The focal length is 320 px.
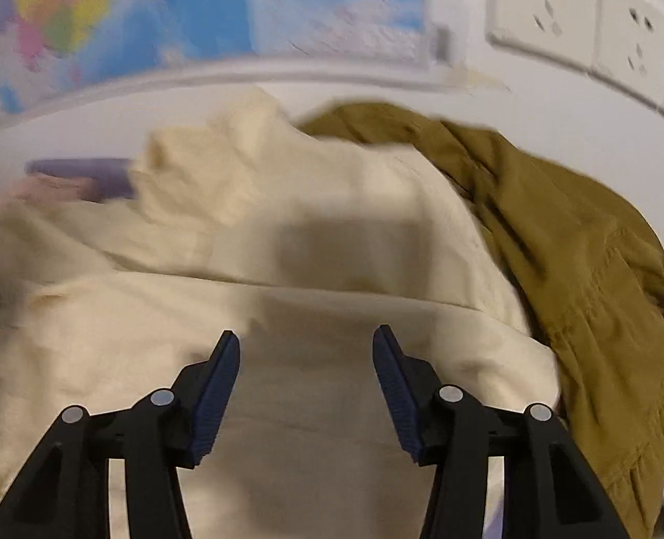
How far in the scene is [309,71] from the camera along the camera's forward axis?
211 mm

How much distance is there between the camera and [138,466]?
0.157 ft

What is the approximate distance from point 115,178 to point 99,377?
298 mm

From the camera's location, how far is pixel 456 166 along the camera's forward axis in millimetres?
182

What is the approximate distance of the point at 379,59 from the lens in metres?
0.19

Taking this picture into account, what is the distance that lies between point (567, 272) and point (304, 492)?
0.15 meters

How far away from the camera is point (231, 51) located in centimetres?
21.1

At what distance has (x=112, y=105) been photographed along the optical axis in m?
0.28

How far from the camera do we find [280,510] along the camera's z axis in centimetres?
10.4

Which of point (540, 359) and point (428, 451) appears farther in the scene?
point (540, 359)

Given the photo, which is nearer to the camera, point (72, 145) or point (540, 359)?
point (540, 359)

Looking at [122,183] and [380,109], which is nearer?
[380,109]

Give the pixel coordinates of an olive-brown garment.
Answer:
[587,257]

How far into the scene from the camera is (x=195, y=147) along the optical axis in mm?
225

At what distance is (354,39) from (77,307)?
0.27 m

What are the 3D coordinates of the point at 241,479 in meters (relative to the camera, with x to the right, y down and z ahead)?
(-0.036, 0.090, 0.112)

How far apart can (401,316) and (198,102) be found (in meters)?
0.27

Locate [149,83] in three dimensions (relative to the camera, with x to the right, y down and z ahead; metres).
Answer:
(-0.185, -0.192, 0.249)
